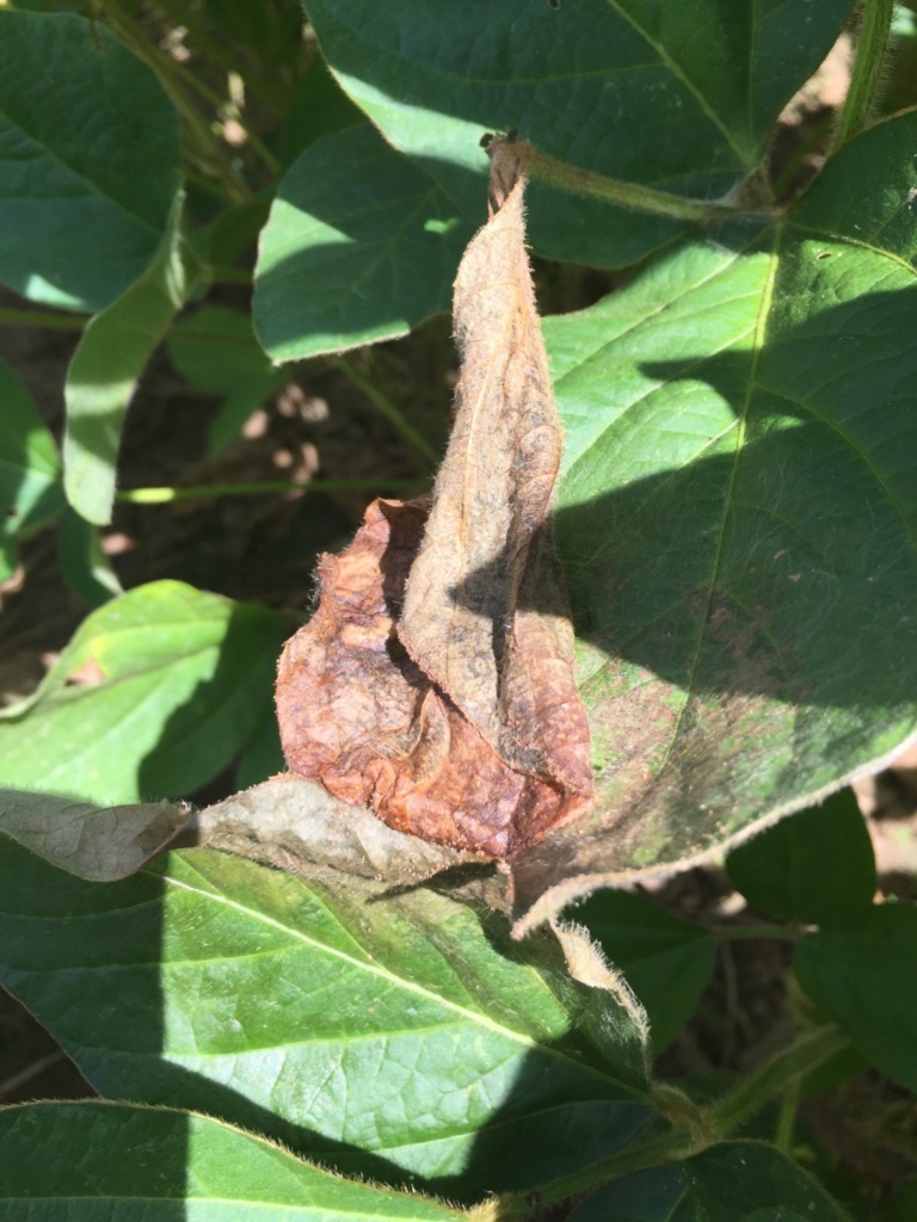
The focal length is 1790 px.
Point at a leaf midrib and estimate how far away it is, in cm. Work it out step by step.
Pixel: (402, 981)
Endpoints: (142, 871), (633, 1091)
Size in pixels = sqrt((633 - 142)^2 + (1091 - 871)^2) = 538 px
Real size ≈ 7.0 cm
Distance = focal length * real size / size in pixels = 1790 * 7.0 / 538 = 23.3 cm
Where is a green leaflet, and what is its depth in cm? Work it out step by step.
Pixel: (117, 374)
Endpoints: (71, 504), (179, 201)
Size in pixels = sqrt((179 - 71)^2 + (504 - 201)^2) = 322 px
Real size ≈ 5.0 cm
Distance = focal length * real size / size in pixels = 1790 * 5.0 / 322 = 27.8 cm
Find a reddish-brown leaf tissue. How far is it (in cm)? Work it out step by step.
Pixel: (459, 600)
Endpoints: (424, 834), (517, 150)
Size in pixels = sqrt((517 - 424)^2 + (834 - 150)^2) = 690 px
Real size ≈ 8.2 cm
Distance = focal length * real size / size in pixels = 1790 * 8.2 / 690 = 21.3 cm
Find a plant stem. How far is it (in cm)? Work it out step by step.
Pixel: (262, 489)
Endpoints: (115, 497), (425, 481)
Size in pixels = sqrt((425 - 115)^2 + (497 - 481)^2) = 310 px
Real size ≈ 5.9 cm
Distance = focal length * real size / size in pixels = 1790 * 5.9 / 310 = 34.1 cm
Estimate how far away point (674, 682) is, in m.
0.20
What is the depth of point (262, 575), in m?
0.40
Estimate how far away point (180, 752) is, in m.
0.32
